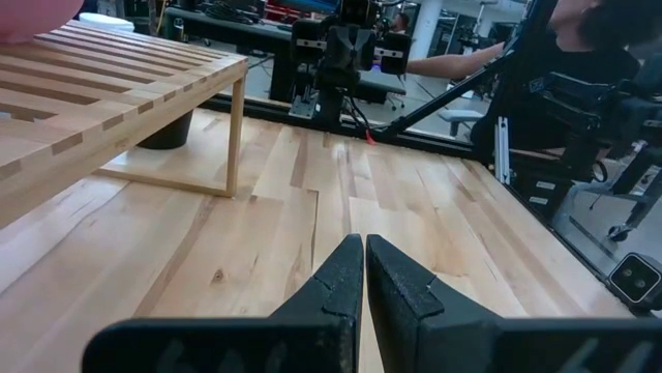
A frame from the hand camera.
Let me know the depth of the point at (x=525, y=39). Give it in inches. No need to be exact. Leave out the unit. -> 26
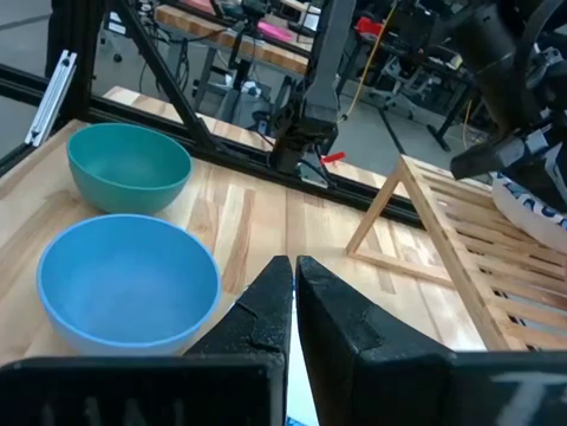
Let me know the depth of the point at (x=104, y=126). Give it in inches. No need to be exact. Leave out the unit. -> 19
